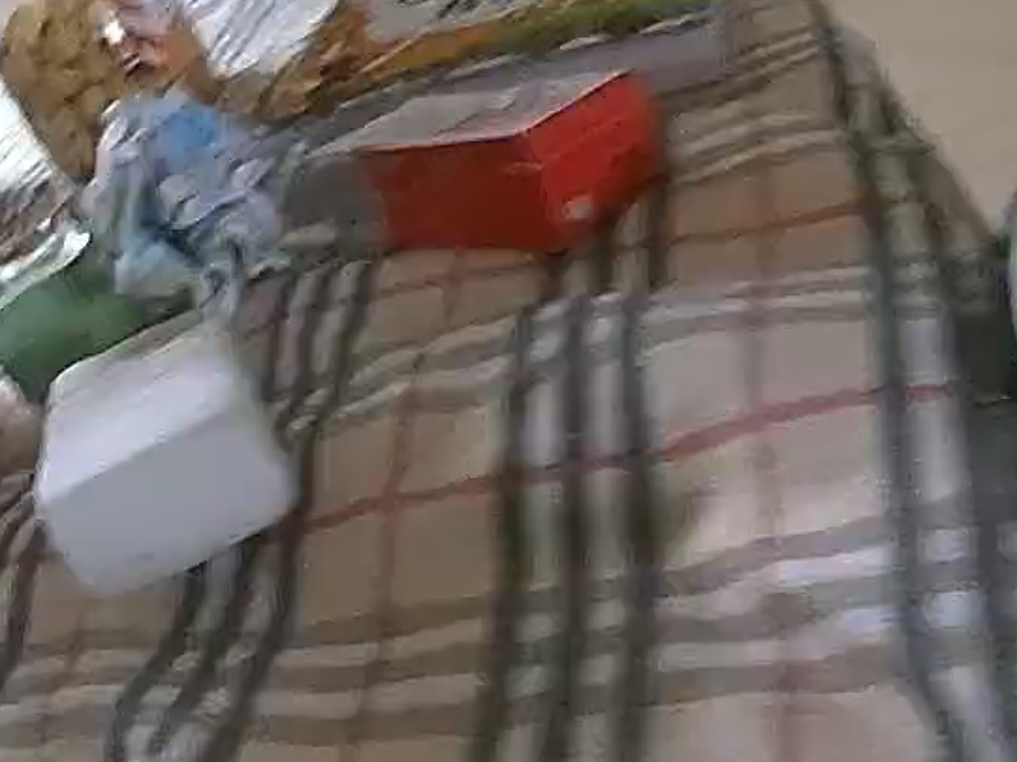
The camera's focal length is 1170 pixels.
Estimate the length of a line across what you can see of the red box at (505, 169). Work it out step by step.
Actual span ≈ 7.5 cm
Endpoints: (373, 188), (660, 149)
Apparent span = √((660 − 373)² + (188 − 149)²) = 290 px
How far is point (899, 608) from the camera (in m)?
0.16
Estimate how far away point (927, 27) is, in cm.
132.5
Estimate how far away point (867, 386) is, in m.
0.19
